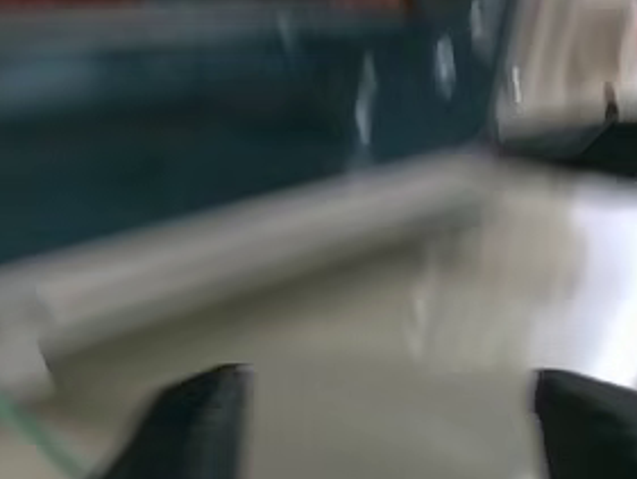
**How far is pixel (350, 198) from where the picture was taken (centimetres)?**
29.9

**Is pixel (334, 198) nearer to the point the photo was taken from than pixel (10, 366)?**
no

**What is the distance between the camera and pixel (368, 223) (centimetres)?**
29.9

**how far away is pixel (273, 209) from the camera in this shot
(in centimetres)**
27.5

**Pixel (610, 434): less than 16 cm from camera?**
yes

